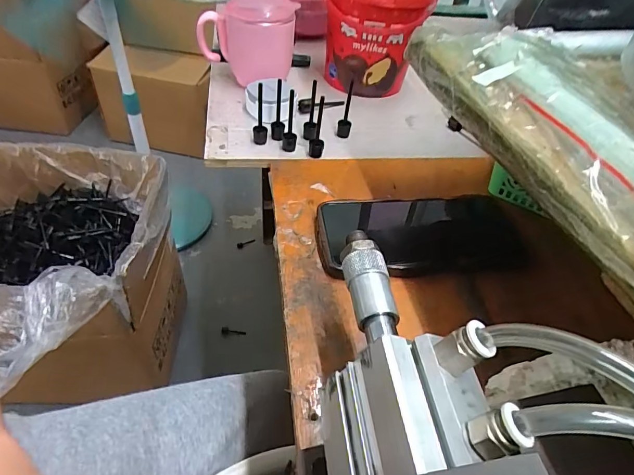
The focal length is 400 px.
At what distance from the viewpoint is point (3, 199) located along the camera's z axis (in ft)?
2.878

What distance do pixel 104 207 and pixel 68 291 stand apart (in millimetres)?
328

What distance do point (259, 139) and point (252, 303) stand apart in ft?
2.509

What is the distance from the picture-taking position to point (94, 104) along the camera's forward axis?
61.33 inches

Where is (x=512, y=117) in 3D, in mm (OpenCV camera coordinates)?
(106, -65, 218)

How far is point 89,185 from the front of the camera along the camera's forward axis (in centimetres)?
85.6

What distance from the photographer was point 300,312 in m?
0.281

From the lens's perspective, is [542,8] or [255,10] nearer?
[542,8]

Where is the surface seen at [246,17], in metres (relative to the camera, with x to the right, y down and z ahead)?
(-0.076, -0.239, 0.438)

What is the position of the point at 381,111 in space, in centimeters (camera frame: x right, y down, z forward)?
(8.1, -15.8, 50.5)

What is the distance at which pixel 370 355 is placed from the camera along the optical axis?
16.3cm

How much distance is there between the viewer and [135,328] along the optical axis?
71.4 cm

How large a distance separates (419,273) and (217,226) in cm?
109.4

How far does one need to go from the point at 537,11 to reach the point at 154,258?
0.598m

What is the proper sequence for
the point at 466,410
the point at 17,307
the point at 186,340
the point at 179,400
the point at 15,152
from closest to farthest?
the point at 466,410, the point at 179,400, the point at 17,307, the point at 15,152, the point at 186,340

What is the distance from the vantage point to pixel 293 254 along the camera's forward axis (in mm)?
315

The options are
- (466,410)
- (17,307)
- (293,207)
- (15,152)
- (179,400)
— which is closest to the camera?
(466,410)

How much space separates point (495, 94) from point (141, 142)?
110.0 centimetres

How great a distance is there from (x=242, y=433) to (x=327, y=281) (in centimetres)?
20.0

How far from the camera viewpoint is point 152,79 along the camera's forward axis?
1402mm

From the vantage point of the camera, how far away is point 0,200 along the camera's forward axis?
34.57 inches

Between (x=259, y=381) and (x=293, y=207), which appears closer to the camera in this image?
(x=293, y=207)

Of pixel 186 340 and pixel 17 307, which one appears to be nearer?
pixel 17 307
